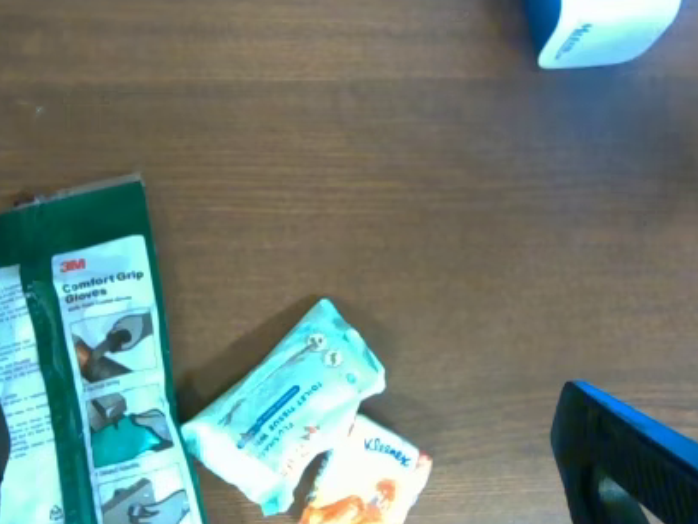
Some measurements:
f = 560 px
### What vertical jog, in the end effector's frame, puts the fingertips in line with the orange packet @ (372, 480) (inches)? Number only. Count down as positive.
+8.1

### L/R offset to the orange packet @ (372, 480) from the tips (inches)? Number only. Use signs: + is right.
+2.0

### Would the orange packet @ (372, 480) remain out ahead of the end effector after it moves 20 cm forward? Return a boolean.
false

